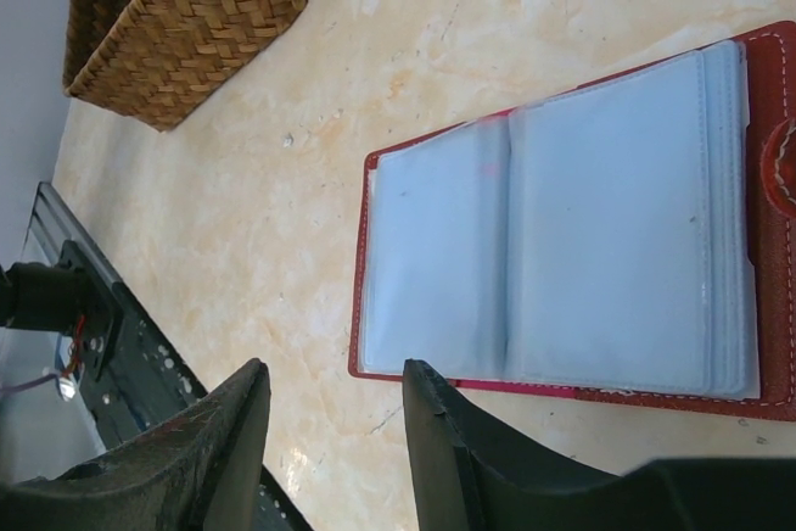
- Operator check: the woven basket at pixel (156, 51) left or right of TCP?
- left
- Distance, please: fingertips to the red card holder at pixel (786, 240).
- 11.9 cm
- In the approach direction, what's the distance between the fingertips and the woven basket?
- 25.0 cm
